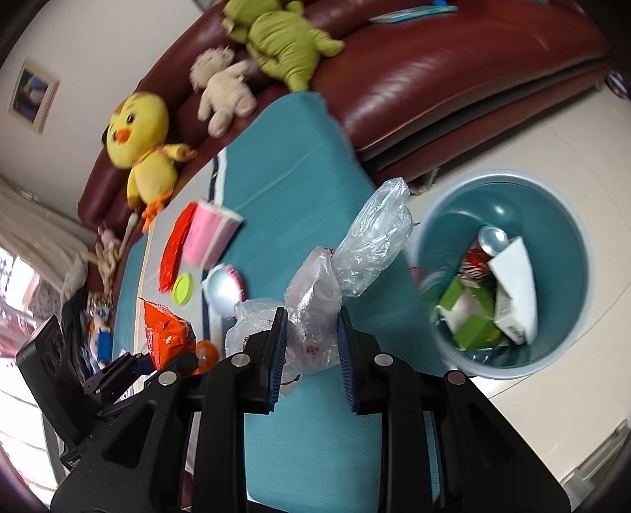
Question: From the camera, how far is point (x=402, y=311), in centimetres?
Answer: 18.3 cm

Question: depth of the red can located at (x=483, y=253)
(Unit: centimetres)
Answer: 29.5 cm

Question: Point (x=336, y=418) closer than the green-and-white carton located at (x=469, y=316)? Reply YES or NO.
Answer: YES

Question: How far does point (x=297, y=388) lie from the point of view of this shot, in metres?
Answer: 0.200 m

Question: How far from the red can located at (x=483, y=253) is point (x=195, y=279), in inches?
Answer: 17.8 in

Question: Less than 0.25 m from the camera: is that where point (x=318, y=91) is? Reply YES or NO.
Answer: NO

